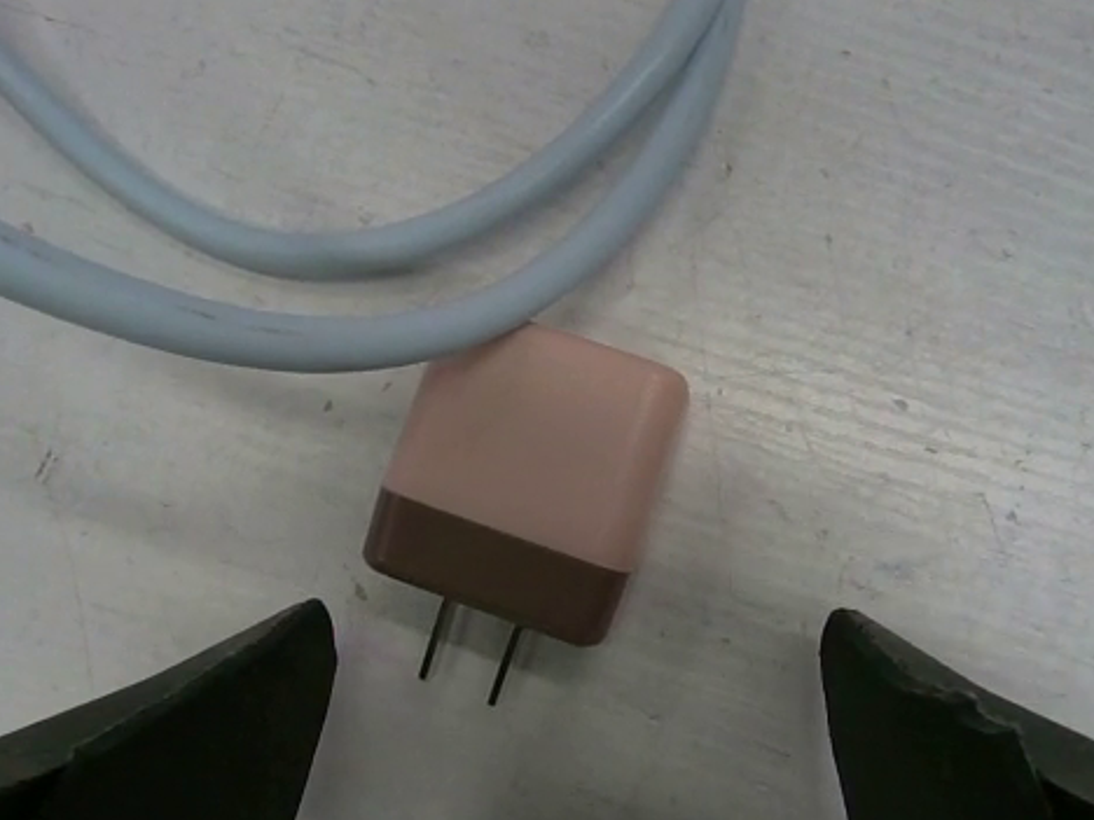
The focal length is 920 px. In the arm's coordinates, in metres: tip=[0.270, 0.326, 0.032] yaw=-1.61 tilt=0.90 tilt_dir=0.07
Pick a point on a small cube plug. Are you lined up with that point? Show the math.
Small cube plug: pixel (531, 512)
Going straight down, the gripper lands at: (574, 631)
Offset right in the image ≈ -0.006 m
Offset up in the image ≈ 0.019 m
Image right, in the arm's axes = (cos(yaw), sin(yaw)) = (cos(-1.61), sin(-1.61)) = (-0.039, -0.999)
Image up, in the arm's axes = (-sin(yaw), cos(yaw)) = (0.999, -0.039)
Move = offset right × image right + offset up × image up = -0.006 × (-0.039, -0.999) + 0.019 × (0.999, -0.039) = (0.019, 0.005) m
Goal = tip + move = (0.270, 0.326) + (0.019, 0.005) = (0.289, 0.331) m
Distance to move = √(0.019² + 0.005²) = 0.01965 m
Lined up (within 0.02 m)? 0.01965 < 0.02, so yes
